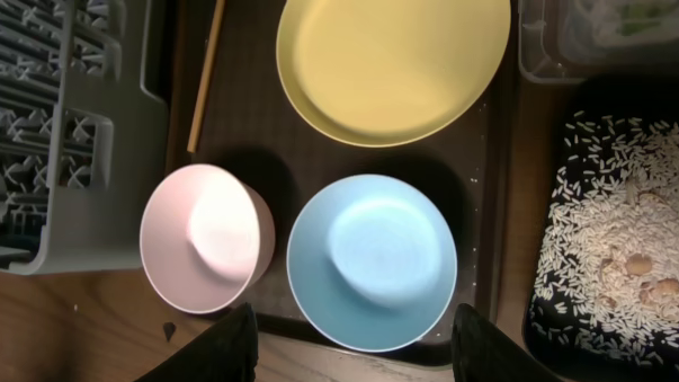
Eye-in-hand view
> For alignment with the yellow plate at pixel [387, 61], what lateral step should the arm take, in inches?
Right by 1 inch.
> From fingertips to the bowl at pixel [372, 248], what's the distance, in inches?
8 inches.
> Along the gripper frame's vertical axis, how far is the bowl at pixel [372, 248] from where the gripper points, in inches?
It's 3 inches down in the gripper's frame.
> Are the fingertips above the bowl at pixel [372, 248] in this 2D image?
No.
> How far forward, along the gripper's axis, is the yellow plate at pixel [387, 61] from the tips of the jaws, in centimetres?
25 centimetres.
